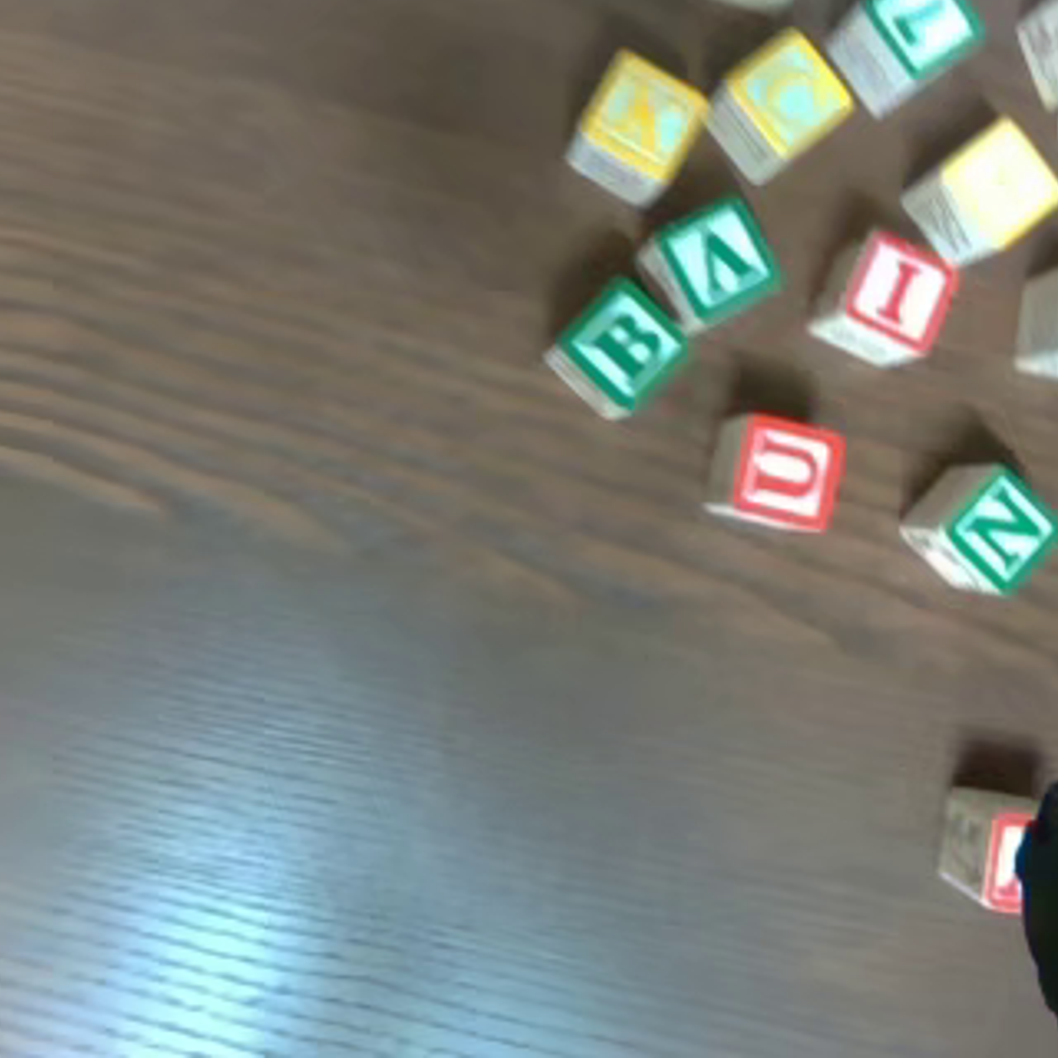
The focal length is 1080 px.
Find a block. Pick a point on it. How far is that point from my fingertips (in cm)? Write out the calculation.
Where the fingertips would meet: pixel (473, 845), depth: about 9.5 cm
Block: pixel (986, 196), depth: about 33.3 cm
Forward = object depth - fingertip depth = 33.3 - 9.5 = 23.8 cm
Right of the fingertips: about 15.8 cm
Down from the fingertips: about -11.7 cm
Straight-line distance = sqrt(forward^2 + right^2 + down^2) = sqrt(23.8^2 + 15.8^2 + (-11.7)^2) = 30.9 cm
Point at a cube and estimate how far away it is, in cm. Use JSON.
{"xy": [907, 34], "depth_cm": 33.3}
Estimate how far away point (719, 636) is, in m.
0.353
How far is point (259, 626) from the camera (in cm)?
34.2
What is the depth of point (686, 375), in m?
0.355
